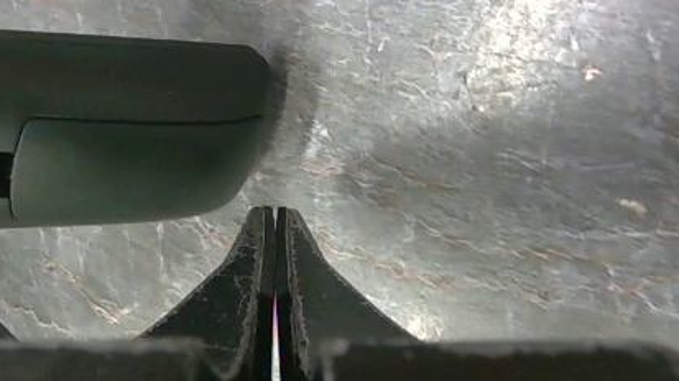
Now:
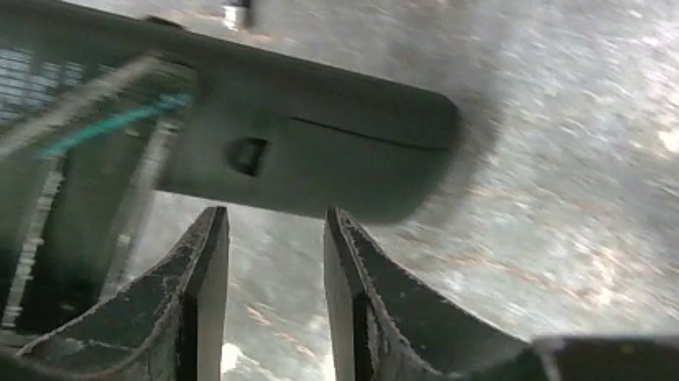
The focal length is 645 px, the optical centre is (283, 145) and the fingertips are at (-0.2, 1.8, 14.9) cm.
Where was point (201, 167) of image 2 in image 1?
out of view
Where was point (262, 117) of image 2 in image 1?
out of view
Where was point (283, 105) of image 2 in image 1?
[17, 105]
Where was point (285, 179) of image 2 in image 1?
[50, 193]
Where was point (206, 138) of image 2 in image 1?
out of view
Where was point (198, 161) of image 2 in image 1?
out of view
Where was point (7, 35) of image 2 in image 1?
out of view
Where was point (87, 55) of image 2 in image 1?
out of view
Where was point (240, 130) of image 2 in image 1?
out of view
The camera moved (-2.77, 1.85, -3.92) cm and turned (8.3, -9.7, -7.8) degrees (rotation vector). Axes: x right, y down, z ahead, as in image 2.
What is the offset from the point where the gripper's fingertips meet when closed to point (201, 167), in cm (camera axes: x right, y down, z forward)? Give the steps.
Same point in image 1: out of view, so can't triangulate
Depth by eye ≈ 16.6 cm
Right of the camera = (x - centre x) * depth / focal length = (201 - 283) * 16.6 / 645 = -2.1 cm
Down from the camera = (y - centre y) * depth / focal length = (167 - 145) * 16.6 / 645 = 0.6 cm
Offset = (right, down, depth) - fingertips = (-2.1, 0.6, 16.6) - (-0.2, 1.8, 14.9) = (-1.9, -1.2, 1.7) cm
Is that point where the fingertips would close? no
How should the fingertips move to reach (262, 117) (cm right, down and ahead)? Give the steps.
Same point in image 1: out of view, so can't triangulate
Depth by eye ≈ 16.5 cm
Right of the camera = (x - centre x) * depth / focal length = (262 - 283) * 16.5 / 645 = -0.5 cm
Down from the camera = (y - centre y) * depth / focal length = (117 - 145) * 16.5 / 645 = -0.7 cm
Offset = (right, down, depth) - fingertips = (-0.5, -0.7, 16.5) - (-0.2, 1.8, 14.9) = (-0.3, -2.5, 1.6) cm
Is that point where the fingertips would close? no
